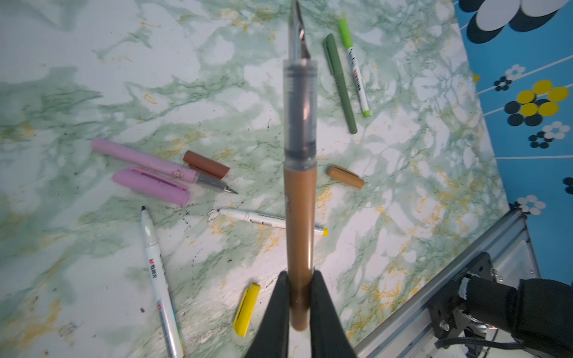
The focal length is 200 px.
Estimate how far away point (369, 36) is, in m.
0.339
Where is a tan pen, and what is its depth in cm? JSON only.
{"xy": [299, 67], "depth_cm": 5.5}
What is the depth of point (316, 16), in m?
0.294
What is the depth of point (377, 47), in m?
0.345
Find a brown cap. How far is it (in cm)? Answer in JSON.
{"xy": [339, 173], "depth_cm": 26.1}
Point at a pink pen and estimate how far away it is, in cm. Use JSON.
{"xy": [102, 146], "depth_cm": 16.4}
